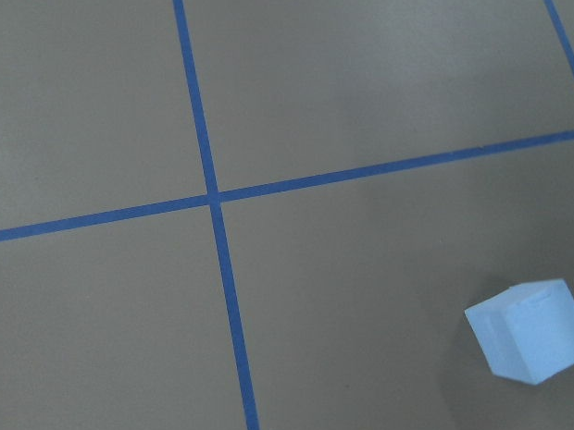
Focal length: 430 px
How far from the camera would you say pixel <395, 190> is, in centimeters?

41.6

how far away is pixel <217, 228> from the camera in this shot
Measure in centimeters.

39.4

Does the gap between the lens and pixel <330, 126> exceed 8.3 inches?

Yes.

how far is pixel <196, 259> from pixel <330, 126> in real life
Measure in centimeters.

18.3

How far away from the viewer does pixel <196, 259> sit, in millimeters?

386

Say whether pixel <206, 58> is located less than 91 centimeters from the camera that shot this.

Yes.

